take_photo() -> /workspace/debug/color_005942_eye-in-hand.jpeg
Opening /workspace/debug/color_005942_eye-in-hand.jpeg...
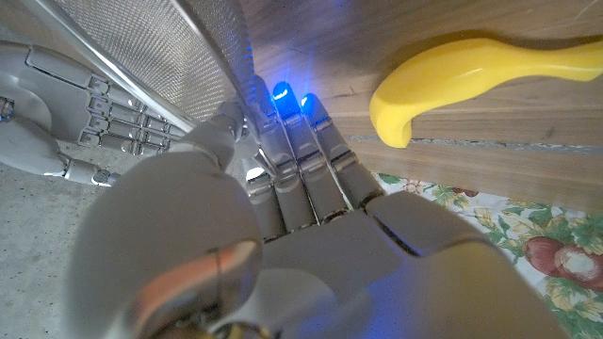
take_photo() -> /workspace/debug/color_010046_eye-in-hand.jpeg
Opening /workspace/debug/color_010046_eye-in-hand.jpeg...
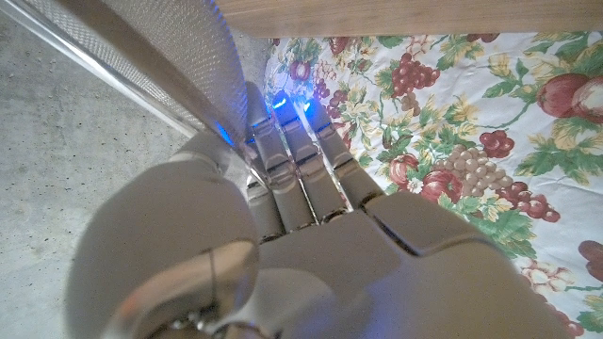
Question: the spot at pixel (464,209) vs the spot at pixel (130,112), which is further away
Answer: spot at pixel (130,112)

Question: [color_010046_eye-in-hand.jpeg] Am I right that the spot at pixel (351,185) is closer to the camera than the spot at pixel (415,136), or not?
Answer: Yes.

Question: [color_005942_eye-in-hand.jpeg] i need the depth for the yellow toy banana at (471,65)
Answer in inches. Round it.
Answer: 5

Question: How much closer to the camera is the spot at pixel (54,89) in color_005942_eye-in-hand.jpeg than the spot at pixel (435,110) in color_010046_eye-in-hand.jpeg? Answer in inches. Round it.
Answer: 7

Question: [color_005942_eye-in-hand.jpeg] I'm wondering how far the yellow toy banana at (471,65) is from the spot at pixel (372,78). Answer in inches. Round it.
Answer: 3

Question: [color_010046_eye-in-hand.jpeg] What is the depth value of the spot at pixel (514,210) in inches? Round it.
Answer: 13

